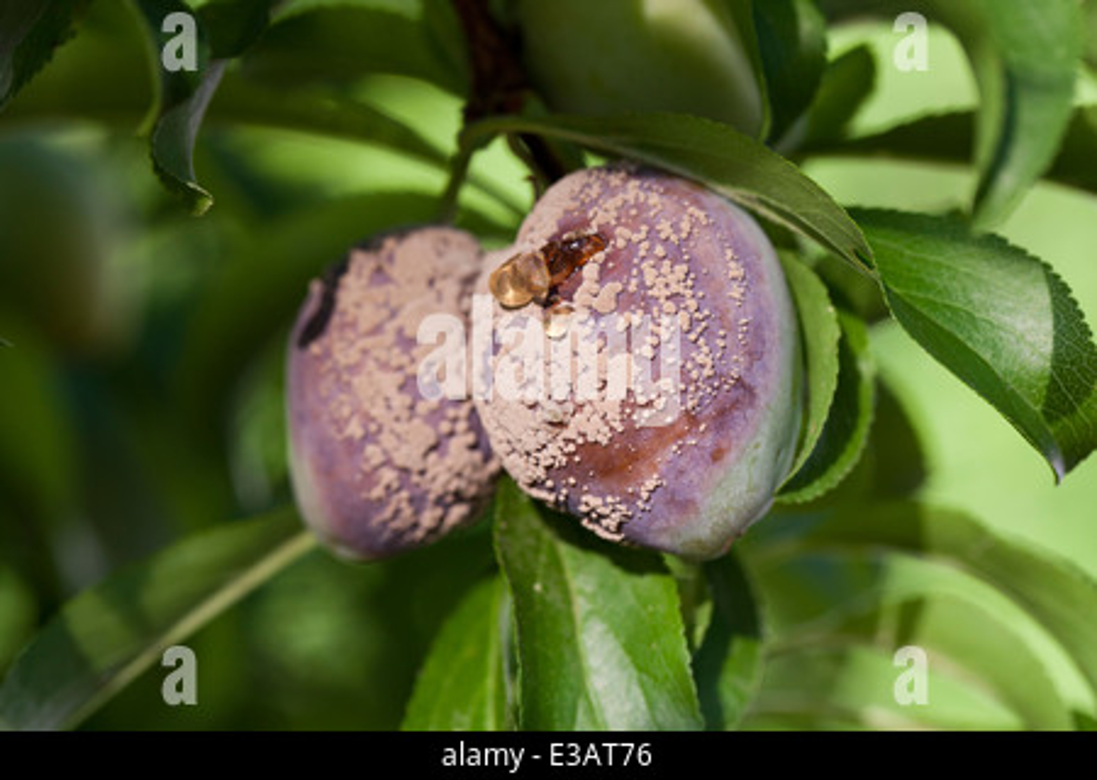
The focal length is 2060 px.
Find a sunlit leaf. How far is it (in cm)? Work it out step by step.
Pixel: (591, 627)
Edges: (500, 488), (656, 727)
Apparent size = √((656 − 500)² + (727 − 488)²) = 285 px
Actual size ≈ 3.5 cm
Distance = focal length × actual size / apparent size = 2060 × 3.5 / 285 = 25.3 cm
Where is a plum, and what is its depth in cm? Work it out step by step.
Pixel: (647, 361)
Edges: (608, 166), (686, 556)
Apparent size = √((686 − 608)² + (556 − 166)²) = 398 px
Actual size ≈ 4.5 cm
Distance = focal length × actual size / apparent size = 2060 × 4.5 / 398 = 23.3 cm
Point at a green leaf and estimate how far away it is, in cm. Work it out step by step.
Pixel: (708, 164)
Edges: (483, 120), (864, 237)
Apparent size = √((864 − 483)² + (237 − 120)²) = 399 px
Actual size ≈ 4.6 cm
Distance = focal length × actual size / apparent size = 2060 × 4.6 / 399 = 23.7 cm
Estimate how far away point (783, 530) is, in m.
0.336
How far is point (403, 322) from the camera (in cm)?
25.7
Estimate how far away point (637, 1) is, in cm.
25.9
